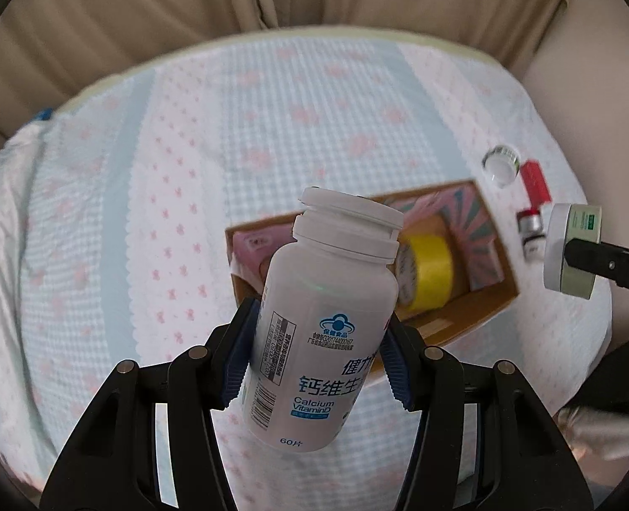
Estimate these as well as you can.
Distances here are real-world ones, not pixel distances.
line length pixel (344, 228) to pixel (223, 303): 27 cm
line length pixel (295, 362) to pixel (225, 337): 3 cm
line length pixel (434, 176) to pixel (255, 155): 29 cm
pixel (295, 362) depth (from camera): 8 cm
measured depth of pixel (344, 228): 8 cm
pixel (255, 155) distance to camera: 36 cm
